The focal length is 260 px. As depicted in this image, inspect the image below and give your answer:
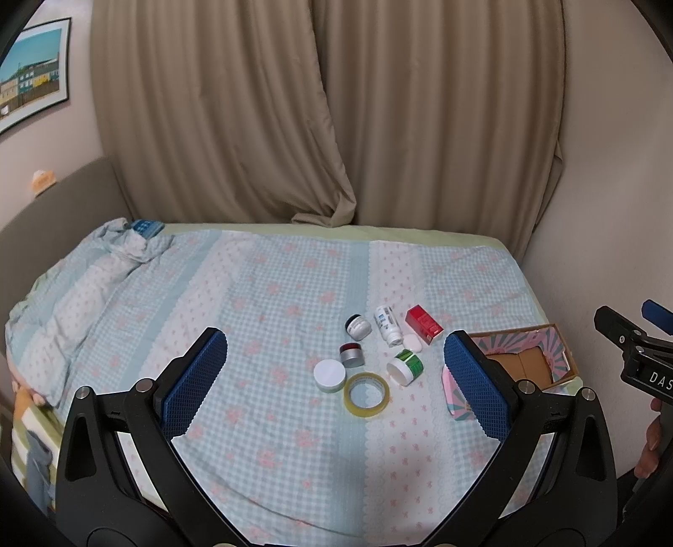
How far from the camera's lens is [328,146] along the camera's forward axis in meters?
0.806

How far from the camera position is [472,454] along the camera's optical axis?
14.19 inches

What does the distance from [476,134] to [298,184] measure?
0.714 m

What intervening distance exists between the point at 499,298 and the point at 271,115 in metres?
0.984

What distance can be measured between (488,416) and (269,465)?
19.54 inches

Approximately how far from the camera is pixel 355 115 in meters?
0.825

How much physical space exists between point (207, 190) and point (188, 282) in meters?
0.433

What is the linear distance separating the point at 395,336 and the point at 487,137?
80.6 centimetres

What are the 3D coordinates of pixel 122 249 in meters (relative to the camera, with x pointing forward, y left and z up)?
(0.769, 0.868, 0.042)

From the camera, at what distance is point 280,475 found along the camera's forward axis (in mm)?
355

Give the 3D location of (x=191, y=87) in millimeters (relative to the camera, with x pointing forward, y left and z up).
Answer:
(701, 558, 653)

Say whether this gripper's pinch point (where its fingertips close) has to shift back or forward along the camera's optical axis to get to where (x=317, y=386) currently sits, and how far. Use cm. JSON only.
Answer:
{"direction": "forward", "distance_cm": 38.6}

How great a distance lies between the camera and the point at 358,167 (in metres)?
0.931

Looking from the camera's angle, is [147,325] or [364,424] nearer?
[364,424]

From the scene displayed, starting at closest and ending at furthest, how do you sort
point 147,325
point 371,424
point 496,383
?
1. point 496,383
2. point 371,424
3. point 147,325

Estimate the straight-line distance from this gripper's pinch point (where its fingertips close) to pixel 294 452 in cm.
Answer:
44.5

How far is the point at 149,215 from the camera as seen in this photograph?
106.8 cm

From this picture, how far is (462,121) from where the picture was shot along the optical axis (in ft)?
2.533

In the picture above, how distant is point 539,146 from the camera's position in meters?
0.706

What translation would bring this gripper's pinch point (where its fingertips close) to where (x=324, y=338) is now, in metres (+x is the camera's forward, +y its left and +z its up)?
(0.494, 0.034, -0.162)

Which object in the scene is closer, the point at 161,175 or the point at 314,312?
the point at 314,312

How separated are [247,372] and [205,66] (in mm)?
1032

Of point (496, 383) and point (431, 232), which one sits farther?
point (431, 232)

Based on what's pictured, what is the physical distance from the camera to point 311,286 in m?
0.762

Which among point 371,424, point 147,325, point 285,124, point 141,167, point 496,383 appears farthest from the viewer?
point 141,167

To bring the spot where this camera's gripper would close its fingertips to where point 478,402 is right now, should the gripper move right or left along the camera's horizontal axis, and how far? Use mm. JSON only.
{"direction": "right", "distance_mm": 52}

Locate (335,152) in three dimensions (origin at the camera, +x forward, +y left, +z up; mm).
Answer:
(823, 12, 363)
